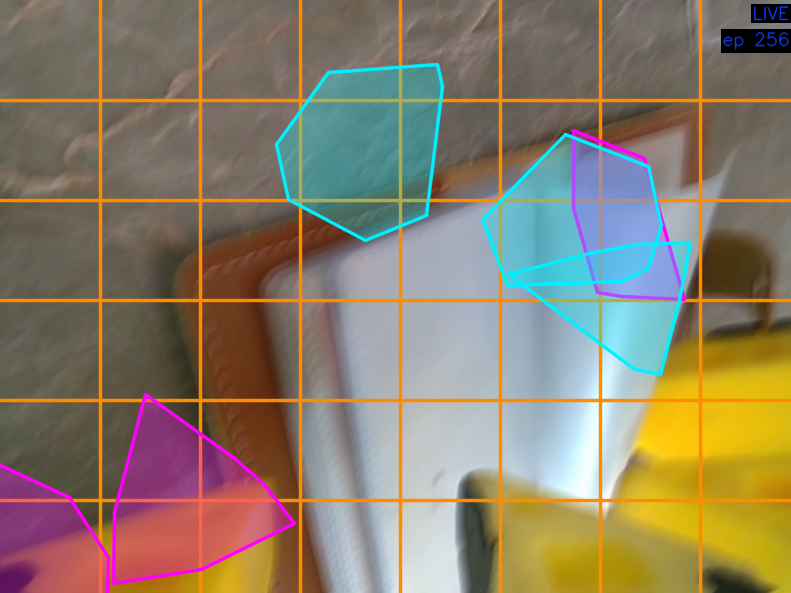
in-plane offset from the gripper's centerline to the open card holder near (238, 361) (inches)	left: 0.8 / up: 0.8
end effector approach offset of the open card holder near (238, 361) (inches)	0.3
